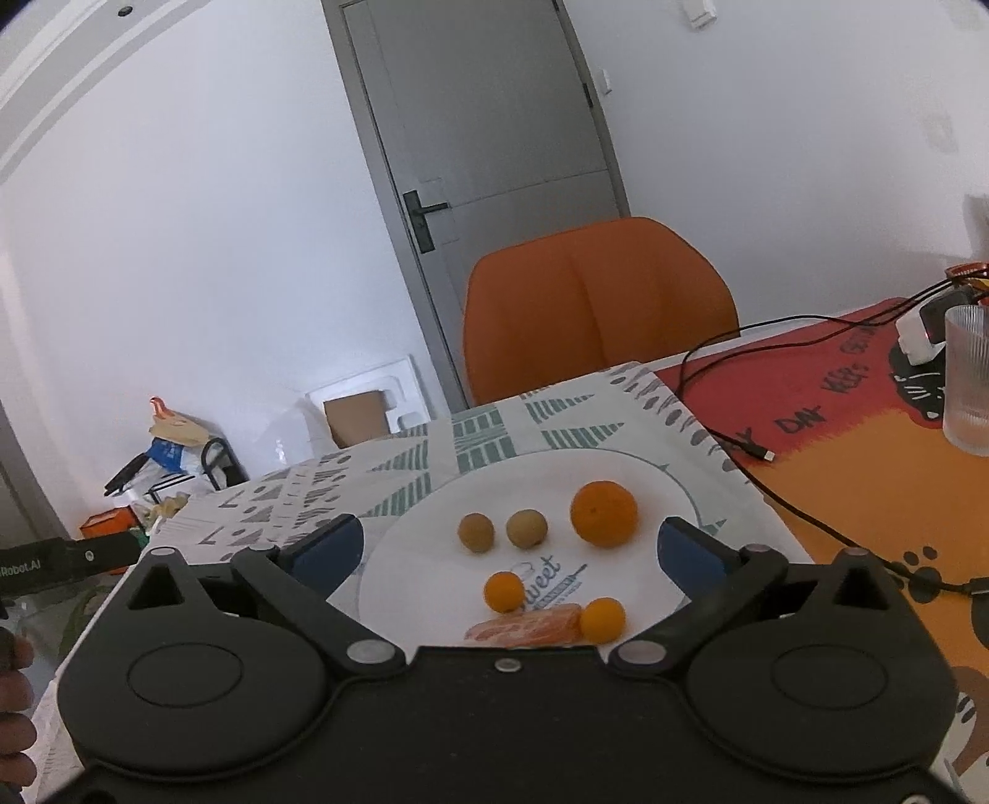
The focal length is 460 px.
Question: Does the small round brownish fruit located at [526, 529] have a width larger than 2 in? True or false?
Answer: False.

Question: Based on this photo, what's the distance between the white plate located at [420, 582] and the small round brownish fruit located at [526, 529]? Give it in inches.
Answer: 3.1

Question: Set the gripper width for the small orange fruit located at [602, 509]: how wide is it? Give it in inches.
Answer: 1.6

